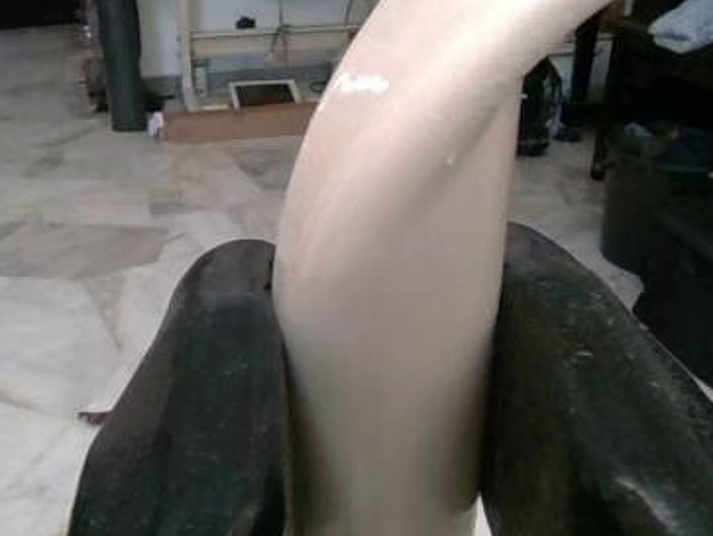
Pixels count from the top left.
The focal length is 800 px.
(1) Along the viewing direction, how far away is the dustpan handle at (391, 317)?
A. 2.6 inches B. 19.7 inches C. 5.1 inches D. 10.1 inches
Solution: A.
(2) Estimate the camera's range to the point at (456, 277).
A. 2.7 inches B. 5.3 inches
Solution: A.
(3) Give me the direct distance from the point at (480, 140) to the dustpan handle at (391, 317). Answer in inches.
Solution: 0.6 inches
